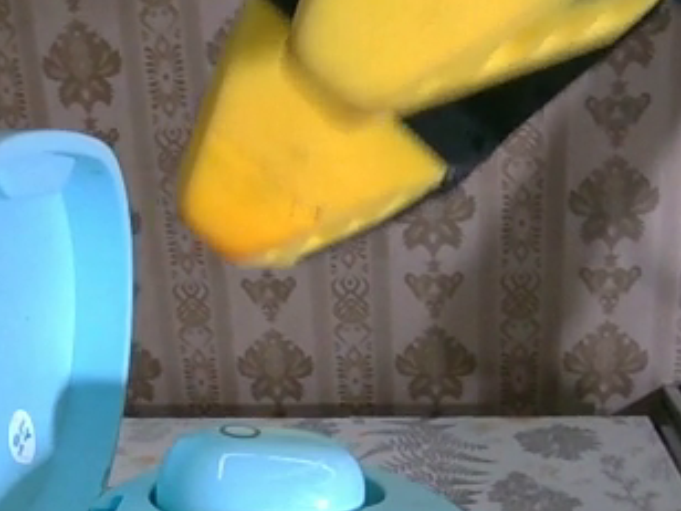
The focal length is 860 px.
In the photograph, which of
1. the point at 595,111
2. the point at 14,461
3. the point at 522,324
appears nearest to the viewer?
the point at 14,461

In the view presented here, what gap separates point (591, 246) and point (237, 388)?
0.326 metres

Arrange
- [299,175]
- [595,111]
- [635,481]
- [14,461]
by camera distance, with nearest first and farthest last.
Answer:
[14,461] < [299,175] < [635,481] < [595,111]

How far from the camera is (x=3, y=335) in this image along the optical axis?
0.075 metres

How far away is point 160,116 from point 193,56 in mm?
56

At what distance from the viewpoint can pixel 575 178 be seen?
70.1 centimetres

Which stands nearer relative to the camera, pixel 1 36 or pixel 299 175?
pixel 299 175

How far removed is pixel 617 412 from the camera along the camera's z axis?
748 millimetres

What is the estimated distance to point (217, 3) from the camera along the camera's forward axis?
0.692 m

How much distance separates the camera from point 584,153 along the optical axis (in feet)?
2.283

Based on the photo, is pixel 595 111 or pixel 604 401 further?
pixel 604 401

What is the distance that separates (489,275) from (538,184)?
3.24 inches

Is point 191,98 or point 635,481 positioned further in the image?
point 191,98

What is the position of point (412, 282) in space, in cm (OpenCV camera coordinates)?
(5.9, 2.3, 73.3)

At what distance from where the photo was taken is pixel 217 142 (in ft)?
0.548

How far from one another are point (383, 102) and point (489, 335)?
2.094 ft

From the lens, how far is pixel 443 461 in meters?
0.627

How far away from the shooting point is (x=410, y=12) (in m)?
0.114

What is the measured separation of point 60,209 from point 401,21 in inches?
2.09

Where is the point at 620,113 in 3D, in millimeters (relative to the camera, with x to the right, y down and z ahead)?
(211, -106, 687)

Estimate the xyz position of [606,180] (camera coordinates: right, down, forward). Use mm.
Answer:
(207, -57, 700)

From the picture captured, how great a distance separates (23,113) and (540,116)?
425 millimetres

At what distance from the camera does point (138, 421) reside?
0.721 metres
